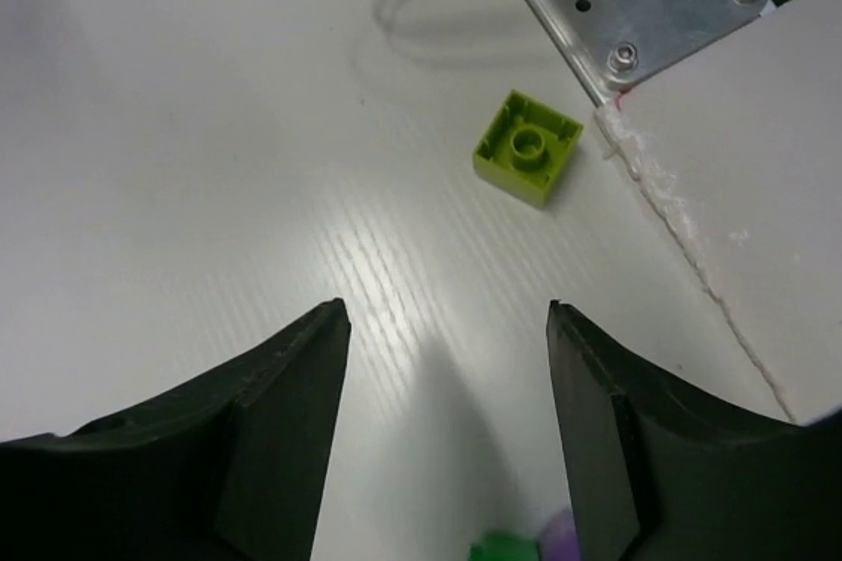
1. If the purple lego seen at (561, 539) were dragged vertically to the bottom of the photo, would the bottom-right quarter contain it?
Yes.
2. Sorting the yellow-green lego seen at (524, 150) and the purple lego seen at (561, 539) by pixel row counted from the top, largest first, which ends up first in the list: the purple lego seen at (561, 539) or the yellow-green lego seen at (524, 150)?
The purple lego.
